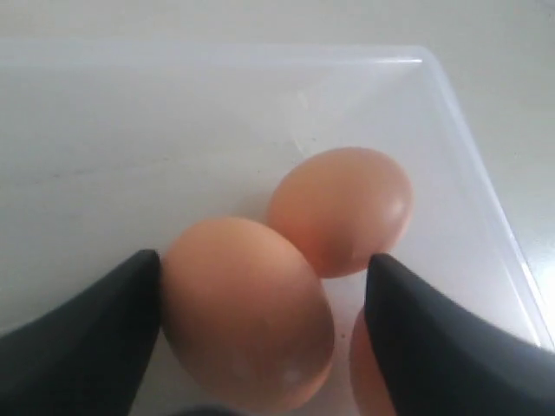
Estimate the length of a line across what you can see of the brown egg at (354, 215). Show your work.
Physical span ≈ 4.2 cm
Edge pixels: (302, 163), (388, 250)
Span in the image = sqrt((388 - 302)^2 + (250 - 163)^2) = 122 px
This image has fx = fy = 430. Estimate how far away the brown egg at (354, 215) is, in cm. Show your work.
Distance = focal length * physical span / span in the image = 430 * 4.2 / 122 = 14.8 cm
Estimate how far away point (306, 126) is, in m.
0.201
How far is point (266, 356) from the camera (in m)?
0.099
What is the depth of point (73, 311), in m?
0.085
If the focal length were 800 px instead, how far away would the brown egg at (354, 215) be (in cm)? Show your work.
Distance = focal length * physical span / span in the image = 800 * 4.2 / 122 = 27.5 cm
